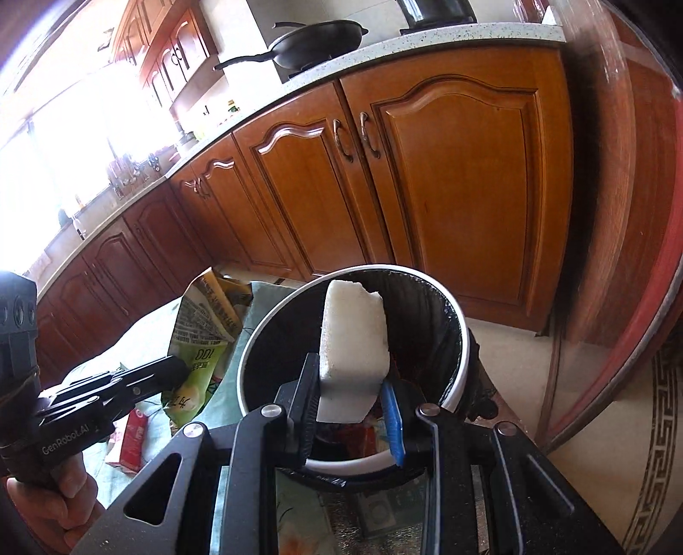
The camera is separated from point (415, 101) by 39.9 cm.
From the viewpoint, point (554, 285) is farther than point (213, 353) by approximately 33.8 cm.
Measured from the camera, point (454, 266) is 63.9 cm away.
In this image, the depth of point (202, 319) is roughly 15.1 cm.
